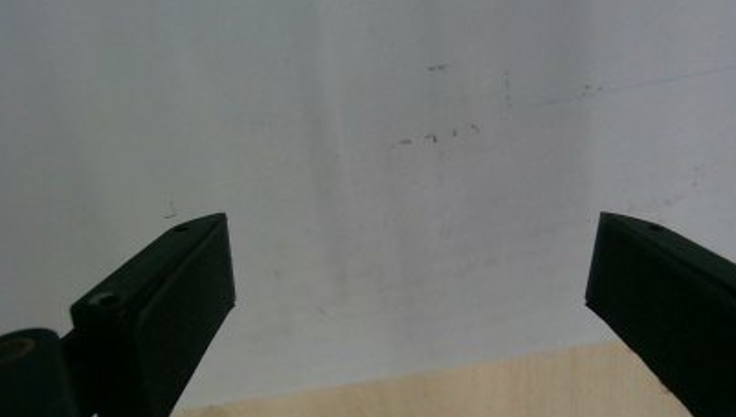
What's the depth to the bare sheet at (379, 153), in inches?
Roughly 6.6 in from the viewpoint.
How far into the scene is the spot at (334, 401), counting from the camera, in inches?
Maybe 8.6 in.
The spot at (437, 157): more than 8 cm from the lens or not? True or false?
True
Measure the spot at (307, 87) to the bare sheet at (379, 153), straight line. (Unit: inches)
Looks like 1.6 in.
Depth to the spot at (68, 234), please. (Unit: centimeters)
17.7 cm from the camera.
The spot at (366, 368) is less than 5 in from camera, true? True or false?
False
